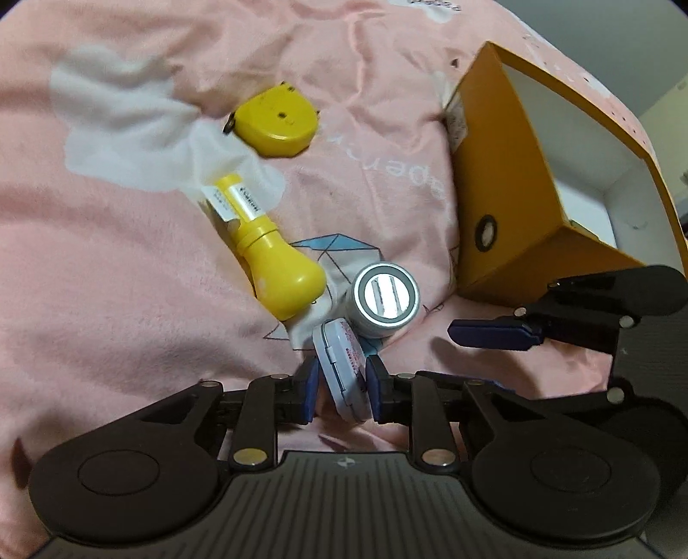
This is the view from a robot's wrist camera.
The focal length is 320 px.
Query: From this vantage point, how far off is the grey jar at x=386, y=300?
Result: 0.173 meters
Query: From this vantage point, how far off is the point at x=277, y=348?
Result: 0.139 meters
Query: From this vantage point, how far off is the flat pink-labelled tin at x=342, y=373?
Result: 0.140 meters
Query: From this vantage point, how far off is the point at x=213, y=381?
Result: 0.098 meters
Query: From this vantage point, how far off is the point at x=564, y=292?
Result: 0.146 meters
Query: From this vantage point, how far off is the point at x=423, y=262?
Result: 0.224 meters
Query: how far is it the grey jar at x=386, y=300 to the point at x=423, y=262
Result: 0.065 meters
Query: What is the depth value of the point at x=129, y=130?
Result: 0.123 meters
